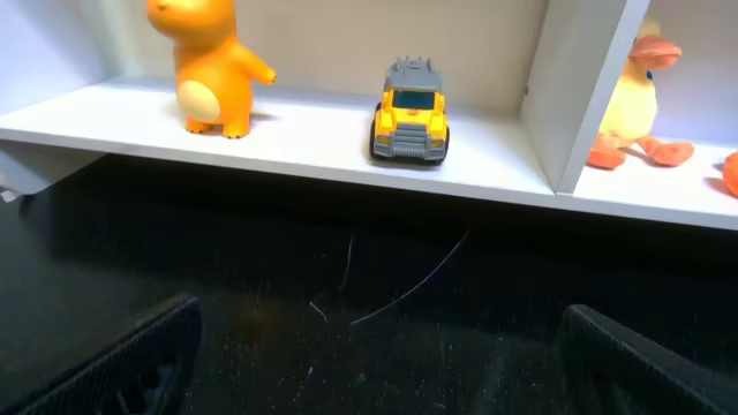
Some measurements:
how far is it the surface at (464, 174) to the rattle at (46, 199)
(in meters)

I don't see any rattle in this image.

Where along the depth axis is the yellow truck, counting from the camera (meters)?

The camera is 0.290 metres from the yellow truck.

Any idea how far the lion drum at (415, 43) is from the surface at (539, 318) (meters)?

I can't see the lion drum here.

